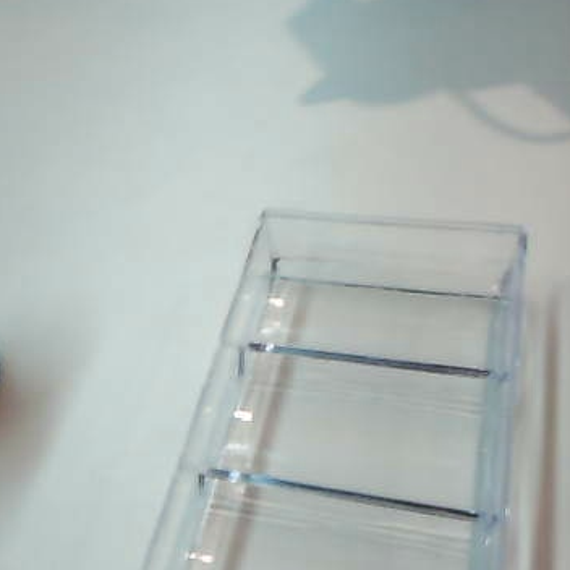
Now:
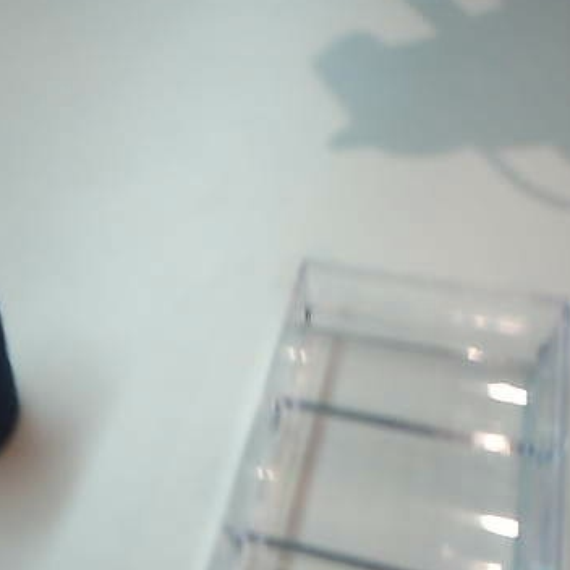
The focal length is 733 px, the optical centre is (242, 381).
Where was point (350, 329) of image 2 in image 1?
[316, 274]
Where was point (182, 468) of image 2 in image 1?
[153, 416]
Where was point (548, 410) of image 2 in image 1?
[507, 336]
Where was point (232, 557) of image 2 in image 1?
[195, 494]
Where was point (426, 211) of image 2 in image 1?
[393, 156]
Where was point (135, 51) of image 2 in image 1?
[110, 33]
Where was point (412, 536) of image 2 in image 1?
[375, 463]
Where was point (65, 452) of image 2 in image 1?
[43, 409]
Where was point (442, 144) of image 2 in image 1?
[410, 92]
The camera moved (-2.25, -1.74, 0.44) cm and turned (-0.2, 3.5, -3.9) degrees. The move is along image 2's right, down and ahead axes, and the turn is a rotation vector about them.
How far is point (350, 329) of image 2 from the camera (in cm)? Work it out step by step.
Same point in image 1: (316, 274)
Lens distortion: small
Corrected for the turn = (316, 274) rotated by (0.2, -3.5, 3.9) degrees = (278, 276)
Shift in x = 278 − 350 = -72 px
Pixels from centre = 278 − 242 = 36 px
Depth = (focal length × move right − pixels from centre × move ahead) ÷ shift = (733 × (-2.25) − 36 × 0.44) ÷ (-72) = (-1649.25 − 15.84) ÷ (-72) = -1665.09 ÷ (-72) = 23.1 cm
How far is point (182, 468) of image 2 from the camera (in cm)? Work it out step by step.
Same point in image 1: (153, 416)
Lens distortion: small
Corrected for the turn = (153, 416) rotated by (0.2, -3.5, 3.9) degrees = (105, 406)
Shift in x = 105 − 182 = -77 px
Pixels from centre = 105 − 242 = -137 px
Depth = (focal length × move right − pixels from centre × move ahead) ÷ shift = (733 × (-2.25) − (-137) × 0.44) ÷ (-77) = (-1649.25 − (-60.28)) ÷ (-77) = -1588.97 ÷ (-77) = 20.6 cm
